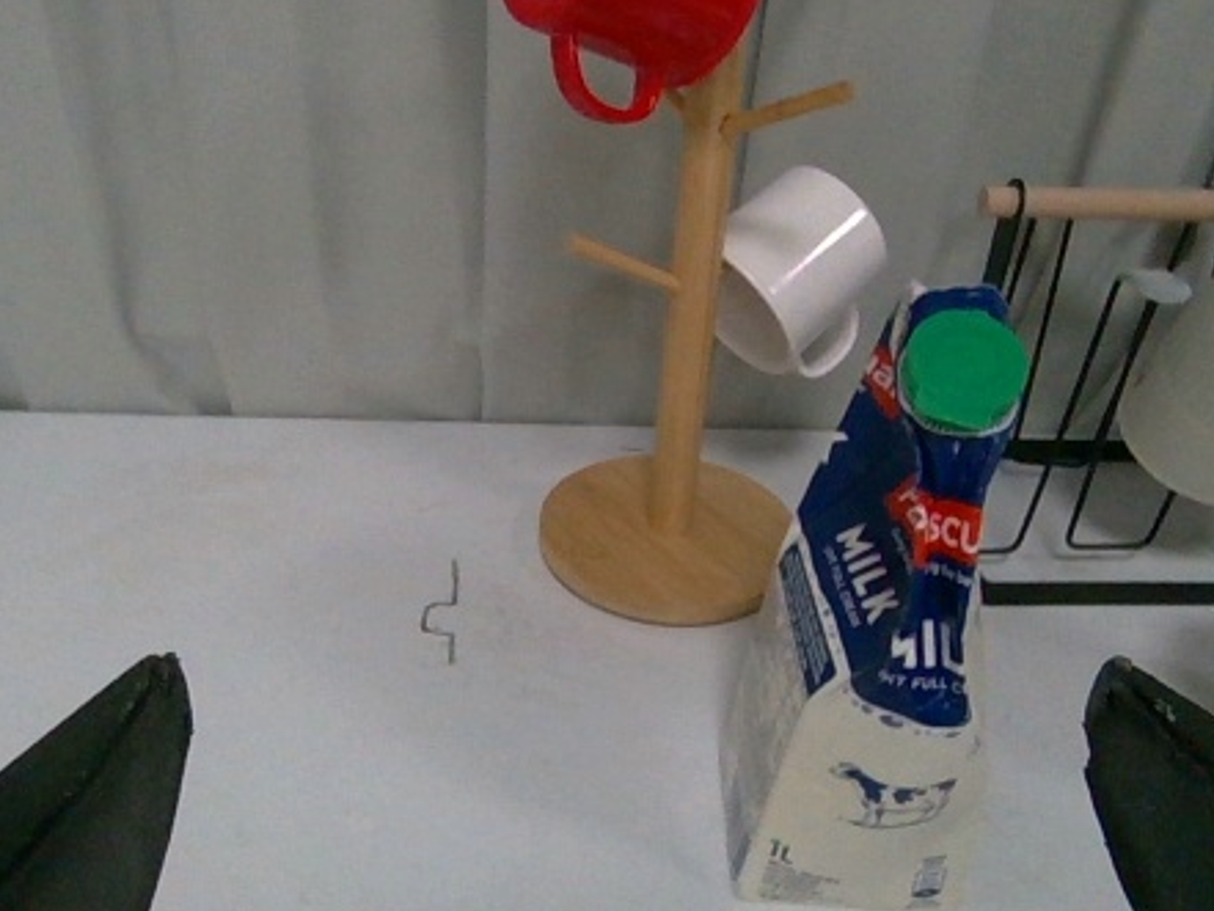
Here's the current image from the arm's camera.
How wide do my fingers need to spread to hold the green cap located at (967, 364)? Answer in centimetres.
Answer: That'd be about 3.0 centimetres.
